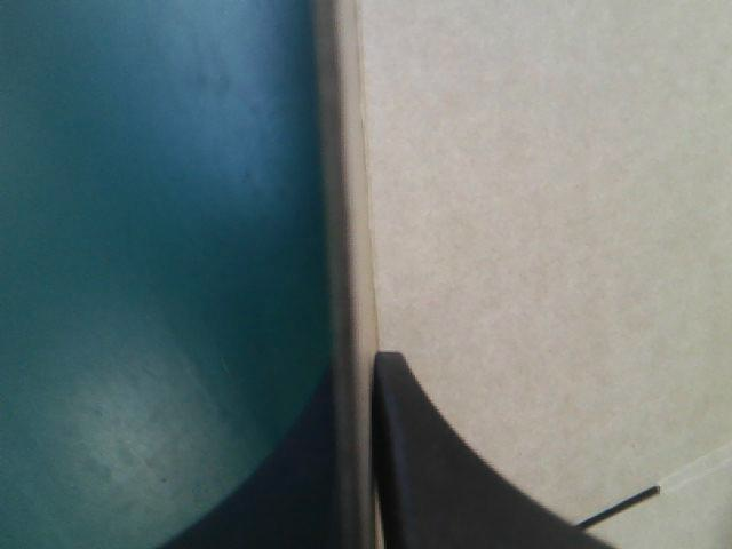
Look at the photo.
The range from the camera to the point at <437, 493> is 0.07 m.
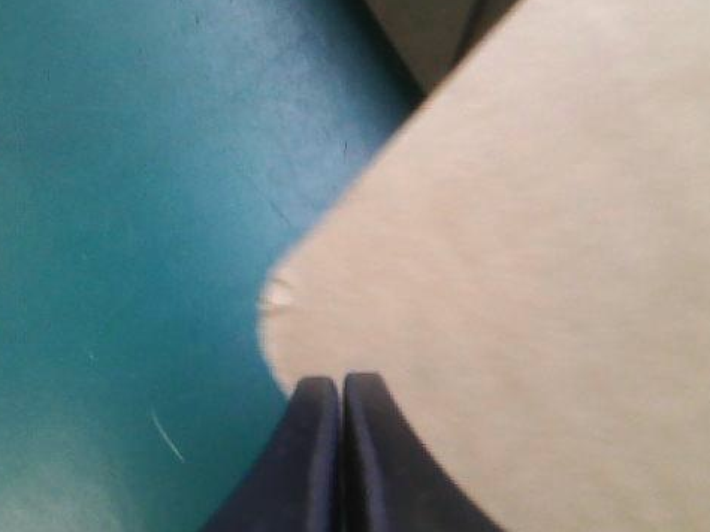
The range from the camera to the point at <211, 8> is 0.28 m.
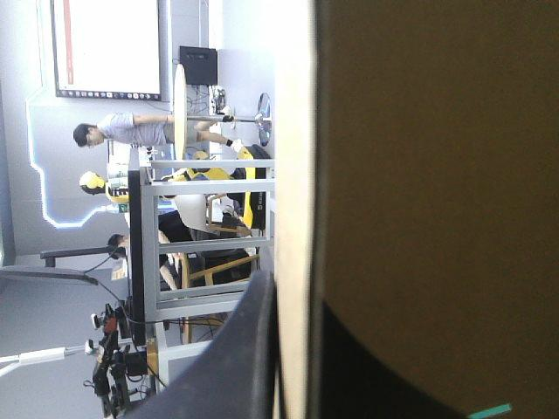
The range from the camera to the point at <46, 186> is 6.00 m.
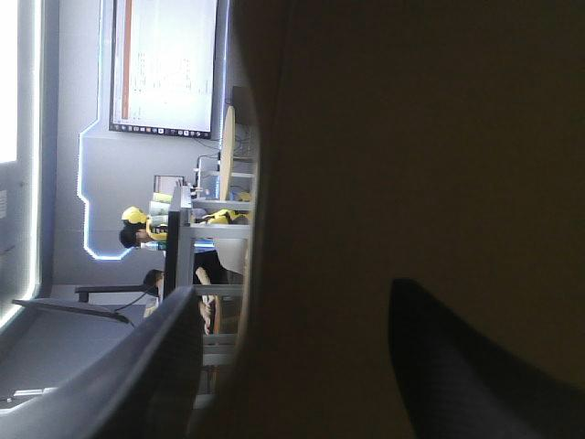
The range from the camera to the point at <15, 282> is 5.21 m.
